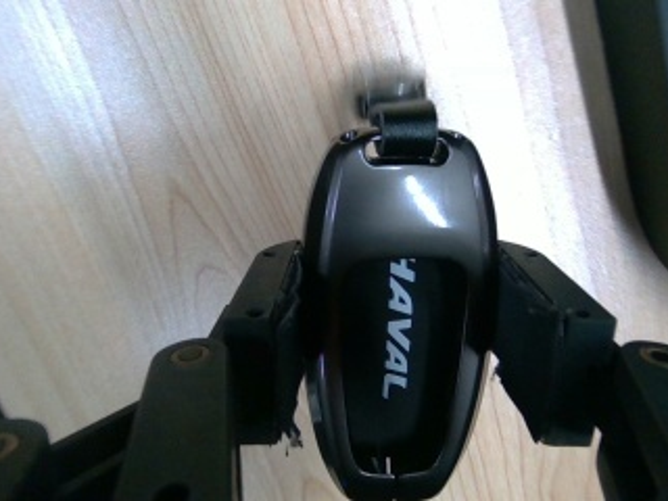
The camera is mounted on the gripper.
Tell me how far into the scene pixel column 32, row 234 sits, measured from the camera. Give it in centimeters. Approx. 16.7 centimeters
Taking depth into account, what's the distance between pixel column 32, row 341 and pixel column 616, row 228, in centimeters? Approx. 22.2 centimeters
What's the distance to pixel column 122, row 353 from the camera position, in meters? Approx. 0.178 meters
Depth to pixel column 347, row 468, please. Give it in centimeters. Approx. 9.3 centimeters
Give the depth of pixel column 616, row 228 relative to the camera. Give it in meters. Approx. 0.158 meters
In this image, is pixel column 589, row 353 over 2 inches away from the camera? Yes
